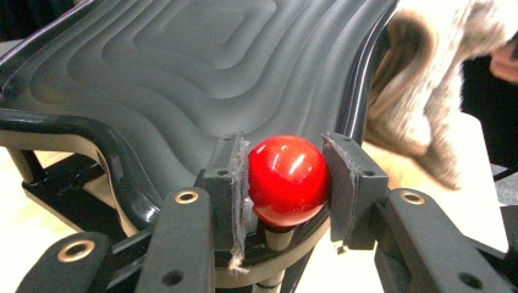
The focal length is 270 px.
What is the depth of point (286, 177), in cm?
9.0
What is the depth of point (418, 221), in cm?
6.3
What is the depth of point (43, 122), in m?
0.152
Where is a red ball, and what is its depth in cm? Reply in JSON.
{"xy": [287, 180], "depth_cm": 8.9}
